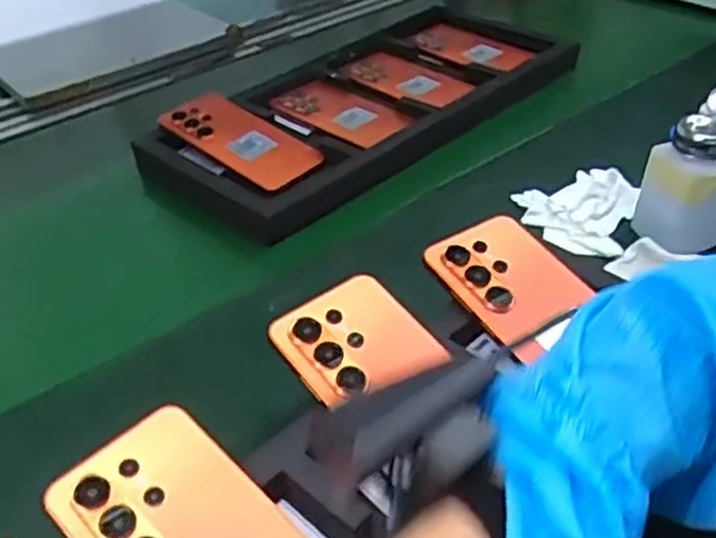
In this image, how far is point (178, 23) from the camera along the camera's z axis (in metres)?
1.00

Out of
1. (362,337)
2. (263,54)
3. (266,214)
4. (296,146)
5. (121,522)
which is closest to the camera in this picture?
(121,522)

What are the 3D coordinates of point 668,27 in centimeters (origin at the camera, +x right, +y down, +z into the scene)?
(42.0, -32.7, 101.8)

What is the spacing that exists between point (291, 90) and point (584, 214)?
0.36 metres

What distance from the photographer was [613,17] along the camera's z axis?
1.10 m

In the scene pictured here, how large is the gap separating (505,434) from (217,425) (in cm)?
23.8

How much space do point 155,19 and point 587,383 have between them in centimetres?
88.5

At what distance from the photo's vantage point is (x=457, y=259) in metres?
0.48

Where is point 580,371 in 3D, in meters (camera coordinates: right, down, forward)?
(0.087, 0.040, 0.295)

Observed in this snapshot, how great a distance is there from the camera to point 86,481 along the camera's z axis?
35.0 cm

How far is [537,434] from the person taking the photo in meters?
0.27

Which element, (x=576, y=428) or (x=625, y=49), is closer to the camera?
(x=576, y=428)

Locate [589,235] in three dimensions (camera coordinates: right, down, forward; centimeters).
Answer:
(18.6, -2.7, 60.4)

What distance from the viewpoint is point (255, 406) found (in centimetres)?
47.9

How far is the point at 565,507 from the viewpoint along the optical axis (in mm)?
247

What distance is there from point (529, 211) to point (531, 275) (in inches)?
6.92

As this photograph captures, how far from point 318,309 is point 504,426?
7.23 inches

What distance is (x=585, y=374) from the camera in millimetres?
295

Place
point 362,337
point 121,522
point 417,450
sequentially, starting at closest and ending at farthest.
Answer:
1. point 417,450
2. point 121,522
3. point 362,337

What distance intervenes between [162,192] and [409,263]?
25.8cm

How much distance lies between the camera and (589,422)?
0.28m

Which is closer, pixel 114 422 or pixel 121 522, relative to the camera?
pixel 121 522
